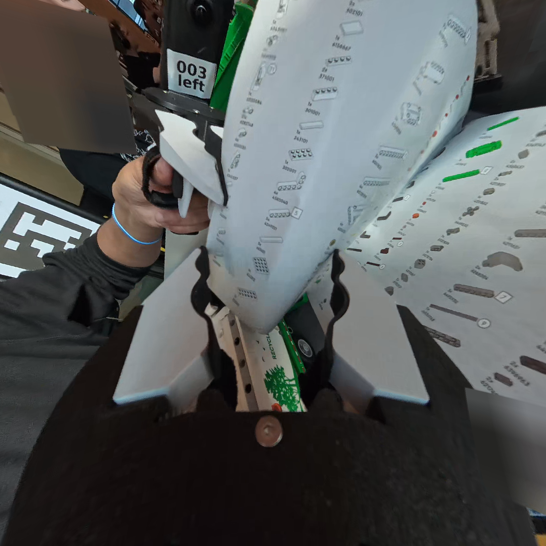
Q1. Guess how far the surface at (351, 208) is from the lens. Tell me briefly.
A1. Roughly 11.5 centimeters from the viewpoint.

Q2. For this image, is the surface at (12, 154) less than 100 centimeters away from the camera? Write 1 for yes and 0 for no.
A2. 0

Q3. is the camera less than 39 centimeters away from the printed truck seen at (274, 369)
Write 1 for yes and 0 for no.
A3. 1

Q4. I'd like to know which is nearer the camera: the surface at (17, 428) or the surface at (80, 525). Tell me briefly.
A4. The surface at (80, 525), by the look of it.

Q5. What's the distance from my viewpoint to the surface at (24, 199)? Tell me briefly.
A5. Approximately 55.9 centimeters.

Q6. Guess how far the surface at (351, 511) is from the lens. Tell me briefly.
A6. Roughly 3.9 centimeters.

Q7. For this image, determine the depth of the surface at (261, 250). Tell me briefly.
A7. About 12.4 centimeters from the camera.

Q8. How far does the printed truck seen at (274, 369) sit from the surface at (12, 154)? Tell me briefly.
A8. About 352.1 centimeters, straight-line.

